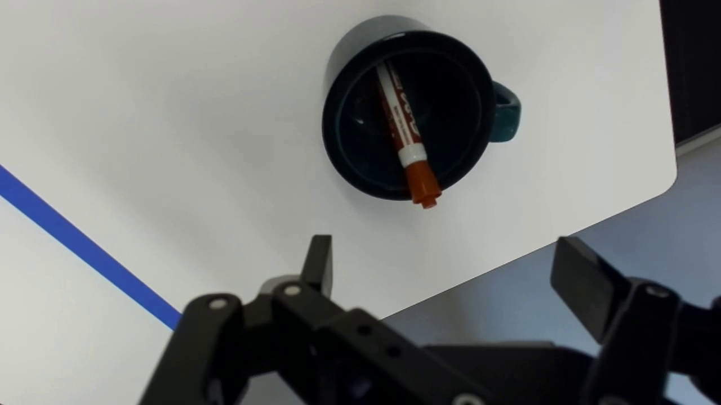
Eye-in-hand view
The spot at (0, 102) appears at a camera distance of 29.7 centimeters.
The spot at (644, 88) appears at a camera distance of 33.8 centimeters.
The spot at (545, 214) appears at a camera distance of 40.0 centimeters.
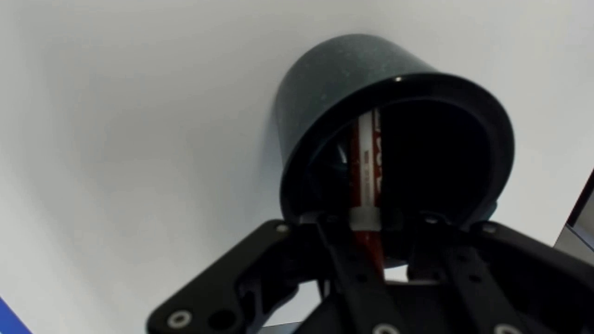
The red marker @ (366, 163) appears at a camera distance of 16.0 centimeters.
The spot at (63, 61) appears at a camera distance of 18.7 centimeters.
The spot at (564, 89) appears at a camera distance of 23.3 centimeters.
